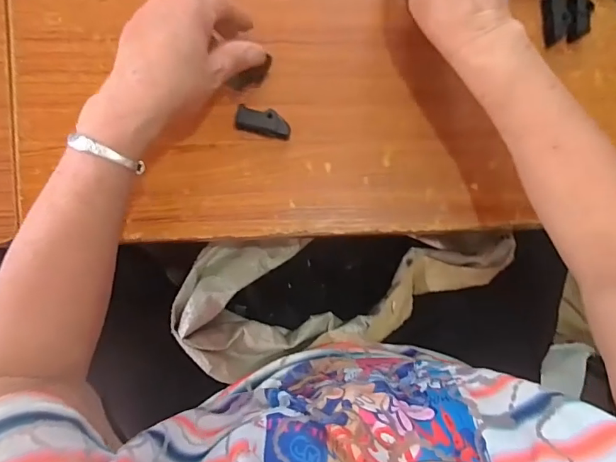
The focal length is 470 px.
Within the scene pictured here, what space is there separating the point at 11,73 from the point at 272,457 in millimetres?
396

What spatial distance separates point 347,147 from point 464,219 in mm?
133

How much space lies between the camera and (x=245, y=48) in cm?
39.8

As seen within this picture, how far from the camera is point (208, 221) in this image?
17.29 inches

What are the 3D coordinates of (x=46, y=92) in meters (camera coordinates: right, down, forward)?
(-0.230, -0.120, 0.430)

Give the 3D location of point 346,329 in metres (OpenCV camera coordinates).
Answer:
(0.046, 0.120, 0.551)

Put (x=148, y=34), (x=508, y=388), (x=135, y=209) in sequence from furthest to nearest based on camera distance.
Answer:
(x=135, y=209), (x=148, y=34), (x=508, y=388)

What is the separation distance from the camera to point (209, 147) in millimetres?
446

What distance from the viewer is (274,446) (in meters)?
0.30

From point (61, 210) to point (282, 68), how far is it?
23.3cm

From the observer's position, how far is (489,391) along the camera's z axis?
12.72 inches

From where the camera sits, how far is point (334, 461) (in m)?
0.29

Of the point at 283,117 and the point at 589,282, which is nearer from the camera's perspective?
the point at 589,282

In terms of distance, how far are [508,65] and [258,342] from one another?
367mm

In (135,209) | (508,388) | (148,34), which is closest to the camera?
(508,388)

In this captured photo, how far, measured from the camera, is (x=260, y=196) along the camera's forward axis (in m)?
0.44

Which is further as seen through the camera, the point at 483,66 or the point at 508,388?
the point at 483,66

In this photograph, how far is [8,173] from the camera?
42.4 centimetres

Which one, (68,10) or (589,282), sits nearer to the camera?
(589,282)

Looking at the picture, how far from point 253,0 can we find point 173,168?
0.552 feet

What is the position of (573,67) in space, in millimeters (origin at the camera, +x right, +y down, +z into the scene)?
(265, -160, 483)

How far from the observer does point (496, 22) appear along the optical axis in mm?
376

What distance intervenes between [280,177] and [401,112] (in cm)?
13.0
